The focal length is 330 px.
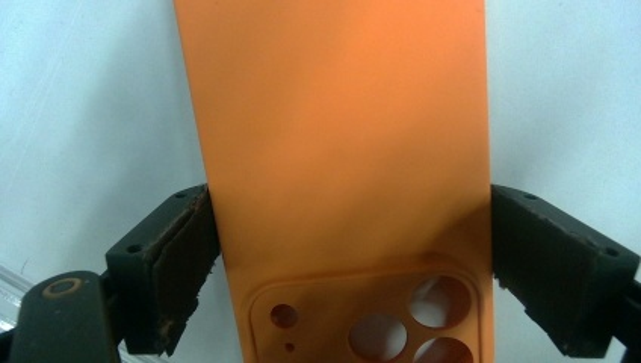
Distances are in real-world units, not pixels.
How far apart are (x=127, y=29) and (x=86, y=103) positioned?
25mm

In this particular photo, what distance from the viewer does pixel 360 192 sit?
7.8 centimetres

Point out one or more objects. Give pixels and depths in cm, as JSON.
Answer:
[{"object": "orange phone case", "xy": [340, 152], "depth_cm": 7.7}]

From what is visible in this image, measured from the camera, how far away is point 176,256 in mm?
66

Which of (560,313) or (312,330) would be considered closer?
(560,313)

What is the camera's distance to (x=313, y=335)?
0.275 ft

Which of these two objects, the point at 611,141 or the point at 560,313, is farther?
the point at 611,141

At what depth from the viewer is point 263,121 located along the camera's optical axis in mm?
76

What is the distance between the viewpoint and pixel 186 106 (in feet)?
0.32

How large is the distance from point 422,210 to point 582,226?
3.1 cm

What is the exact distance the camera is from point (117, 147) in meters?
0.10

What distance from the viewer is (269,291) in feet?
0.27

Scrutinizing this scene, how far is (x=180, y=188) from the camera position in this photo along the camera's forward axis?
3.98 inches

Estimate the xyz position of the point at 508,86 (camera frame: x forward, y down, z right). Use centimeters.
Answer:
(9.1, -2.7, 5.3)

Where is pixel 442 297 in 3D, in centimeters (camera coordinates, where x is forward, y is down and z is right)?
(8.4, 3.0, 3.1)

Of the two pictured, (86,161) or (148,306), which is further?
(86,161)

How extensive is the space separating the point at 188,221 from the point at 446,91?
64mm
